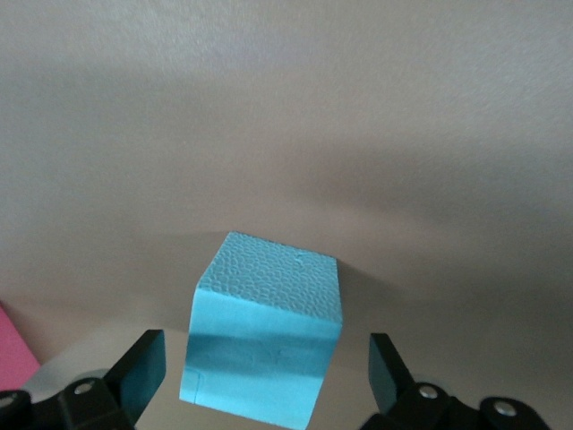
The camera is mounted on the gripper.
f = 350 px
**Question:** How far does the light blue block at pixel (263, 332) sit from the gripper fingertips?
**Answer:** 3.4cm

